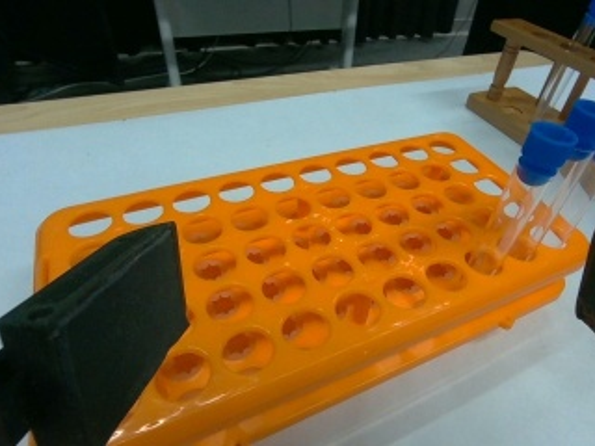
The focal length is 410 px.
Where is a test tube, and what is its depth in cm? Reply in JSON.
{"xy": [551, 140], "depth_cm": 13.7}
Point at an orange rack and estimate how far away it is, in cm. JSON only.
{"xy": [337, 292], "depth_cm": 16.6}
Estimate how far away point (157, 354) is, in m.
0.076
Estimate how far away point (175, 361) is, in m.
0.140
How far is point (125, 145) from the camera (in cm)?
31.3
